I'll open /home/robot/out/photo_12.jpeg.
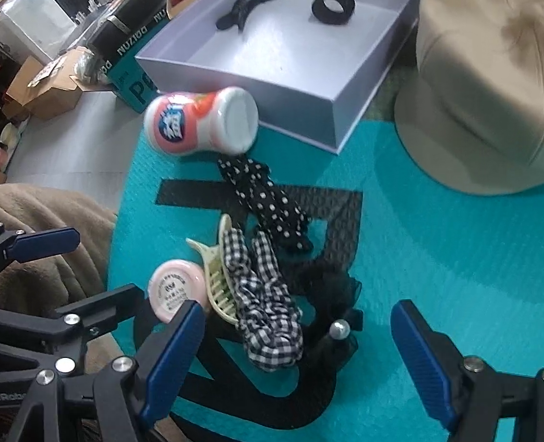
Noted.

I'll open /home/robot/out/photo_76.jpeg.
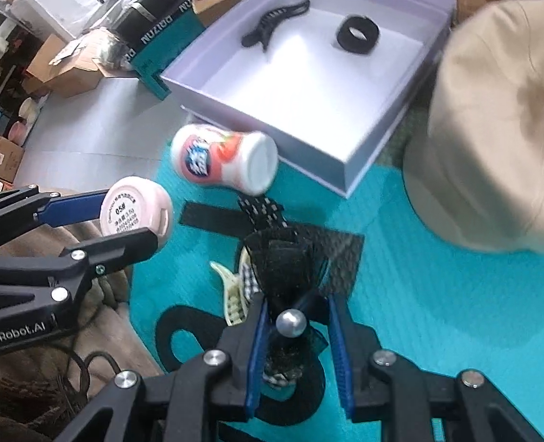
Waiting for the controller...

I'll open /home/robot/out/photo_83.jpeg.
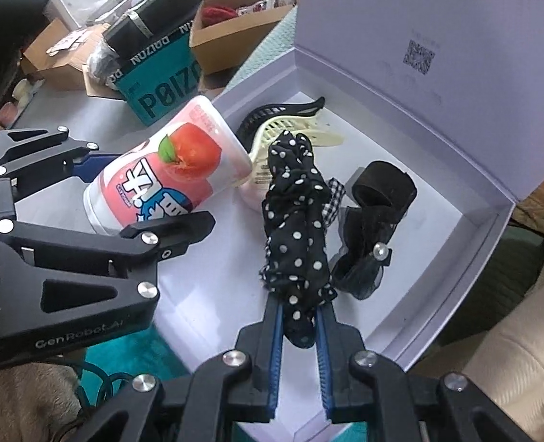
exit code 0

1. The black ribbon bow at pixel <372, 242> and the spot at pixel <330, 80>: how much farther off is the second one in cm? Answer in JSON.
{"estimate_cm": 4.7}
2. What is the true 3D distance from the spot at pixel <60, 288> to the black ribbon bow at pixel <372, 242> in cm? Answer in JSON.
{"estimate_cm": 17.3}
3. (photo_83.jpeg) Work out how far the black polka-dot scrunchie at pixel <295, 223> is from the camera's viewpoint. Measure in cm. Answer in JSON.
{"estimate_cm": 12.9}
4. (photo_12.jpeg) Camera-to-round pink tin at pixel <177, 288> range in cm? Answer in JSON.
{"estimate_cm": 19.3}
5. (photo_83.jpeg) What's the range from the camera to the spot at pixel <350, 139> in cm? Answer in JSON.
{"estimate_cm": 24.4}
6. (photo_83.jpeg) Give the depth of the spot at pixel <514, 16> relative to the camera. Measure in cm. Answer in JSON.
{"estimate_cm": 8.4}
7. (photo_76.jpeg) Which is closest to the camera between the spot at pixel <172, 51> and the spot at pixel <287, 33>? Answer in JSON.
{"estimate": "spot at pixel <287, 33>"}
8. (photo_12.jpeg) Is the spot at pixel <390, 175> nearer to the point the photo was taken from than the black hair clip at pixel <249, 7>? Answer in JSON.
{"estimate": true}
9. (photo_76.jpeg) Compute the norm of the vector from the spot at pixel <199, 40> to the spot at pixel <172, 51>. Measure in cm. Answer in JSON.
{"estimate_cm": 67.4}
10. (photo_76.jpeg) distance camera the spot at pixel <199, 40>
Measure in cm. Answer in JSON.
{"estimate_cm": 27.8}
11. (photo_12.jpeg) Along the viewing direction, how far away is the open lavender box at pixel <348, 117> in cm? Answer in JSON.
{"estimate_cm": 19.7}
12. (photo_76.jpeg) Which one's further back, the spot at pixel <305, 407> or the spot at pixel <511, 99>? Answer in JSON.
{"estimate": "spot at pixel <305, 407>"}
